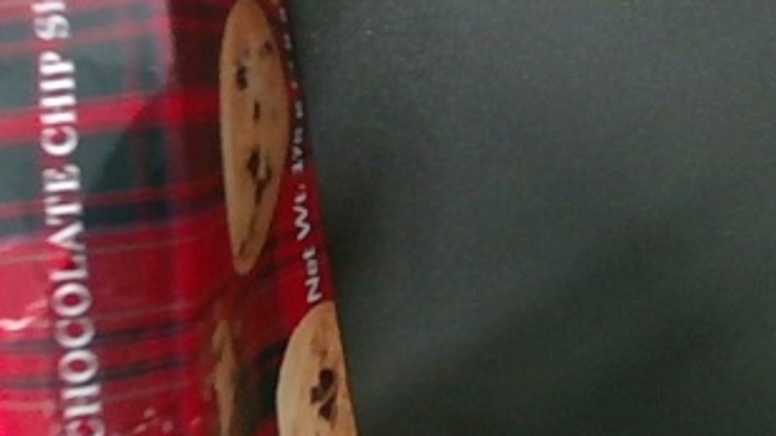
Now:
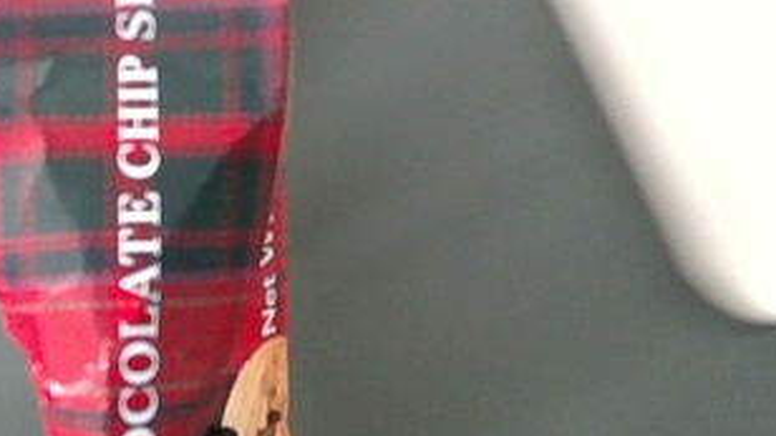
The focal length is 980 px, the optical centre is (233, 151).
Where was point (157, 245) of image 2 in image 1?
moved
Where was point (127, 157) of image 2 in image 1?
moved
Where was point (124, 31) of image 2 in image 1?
moved
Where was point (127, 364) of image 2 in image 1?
moved
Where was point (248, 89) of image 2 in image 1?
moved
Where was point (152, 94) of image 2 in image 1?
moved
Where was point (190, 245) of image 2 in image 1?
moved
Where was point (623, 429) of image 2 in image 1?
out of view
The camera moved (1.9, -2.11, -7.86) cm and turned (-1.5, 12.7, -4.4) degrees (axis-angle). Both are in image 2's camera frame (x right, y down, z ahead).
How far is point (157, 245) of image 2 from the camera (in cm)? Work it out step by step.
Match in image 1: it moved, so can't triangulate
Estimated depth ≈ 8.6 cm
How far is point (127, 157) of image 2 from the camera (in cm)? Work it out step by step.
Match in image 1: it moved, so can't triangulate
Estimated depth ≈ 8.6 cm
